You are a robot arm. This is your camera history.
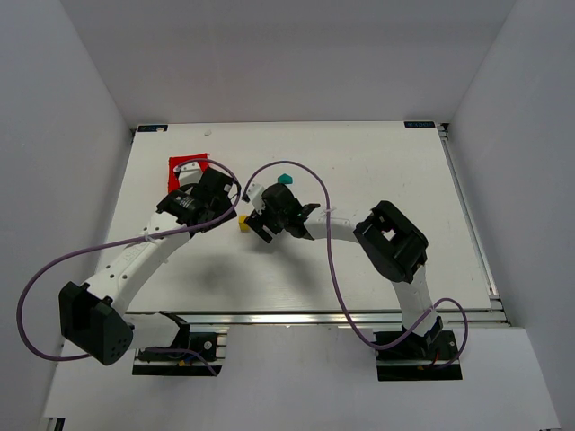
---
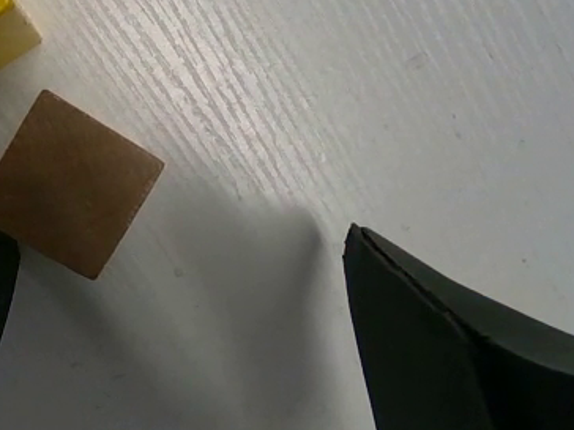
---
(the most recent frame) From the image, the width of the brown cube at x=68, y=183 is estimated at 24 mm.
